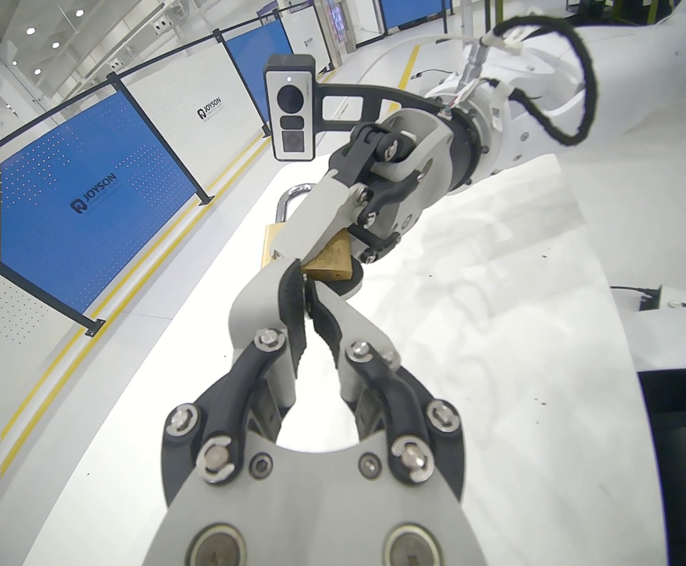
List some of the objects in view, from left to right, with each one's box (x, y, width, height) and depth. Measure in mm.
blue partition panel: [0, 93, 195, 219], 1620 mm
white partition panel: [128, 43, 134, 145], 2348 mm
blue partition panel: [226, 20, 67, 102], 2827 mm
white partition panel: [282, 6, 49, 66], 3545 mm
white partition panel: [348, 0, 35, 43], 4136 mm
blue partition panel: [380, 0, 62, 29], 3916 mm

